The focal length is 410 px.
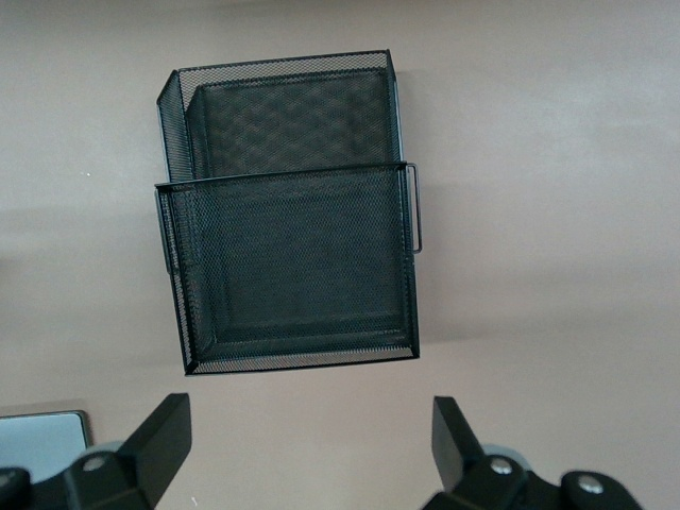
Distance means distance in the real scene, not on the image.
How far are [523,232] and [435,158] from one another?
0.155 m

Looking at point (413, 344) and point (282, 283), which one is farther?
point (282, 283)

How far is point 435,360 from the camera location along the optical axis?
576 mm

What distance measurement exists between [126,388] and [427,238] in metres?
0.478

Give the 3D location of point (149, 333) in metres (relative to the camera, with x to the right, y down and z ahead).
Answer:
(-0.273, 0.108, 0.578)

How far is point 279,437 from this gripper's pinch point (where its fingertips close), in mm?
483

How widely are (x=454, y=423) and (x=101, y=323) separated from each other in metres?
0.588

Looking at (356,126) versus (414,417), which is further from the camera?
(414,417)

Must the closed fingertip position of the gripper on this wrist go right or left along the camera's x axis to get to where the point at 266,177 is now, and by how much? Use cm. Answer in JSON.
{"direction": "left", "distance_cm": 6.6}

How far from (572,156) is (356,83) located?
298 mm

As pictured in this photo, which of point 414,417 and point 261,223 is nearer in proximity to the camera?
point 261,223

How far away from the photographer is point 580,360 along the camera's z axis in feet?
1.877

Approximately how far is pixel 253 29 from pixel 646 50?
0.500 m

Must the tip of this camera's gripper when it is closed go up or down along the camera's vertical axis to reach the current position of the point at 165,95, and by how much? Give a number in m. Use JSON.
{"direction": "up", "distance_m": 0.230}

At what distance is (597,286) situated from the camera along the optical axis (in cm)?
55.8

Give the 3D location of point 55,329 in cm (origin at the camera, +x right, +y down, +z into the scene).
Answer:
(-40.8, 10.4, 57.9)

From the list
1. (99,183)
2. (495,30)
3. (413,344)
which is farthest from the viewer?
(99,183)

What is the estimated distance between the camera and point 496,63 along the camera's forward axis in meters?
0.522

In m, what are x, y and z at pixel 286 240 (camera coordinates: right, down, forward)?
(-0.075, -0.021, 0.548)

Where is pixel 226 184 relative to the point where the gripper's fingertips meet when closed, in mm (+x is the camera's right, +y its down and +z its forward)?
(-107, -133, 253)

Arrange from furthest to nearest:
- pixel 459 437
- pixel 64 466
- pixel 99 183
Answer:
pixel 64 466 > pixel 99 183 > pixel 459 437

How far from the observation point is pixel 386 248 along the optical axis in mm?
546

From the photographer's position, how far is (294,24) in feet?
1.709

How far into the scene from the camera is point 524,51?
52.0 cm

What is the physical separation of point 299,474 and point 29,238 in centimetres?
50.8

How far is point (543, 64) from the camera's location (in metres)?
0.521

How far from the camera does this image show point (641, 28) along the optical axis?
1.686ft
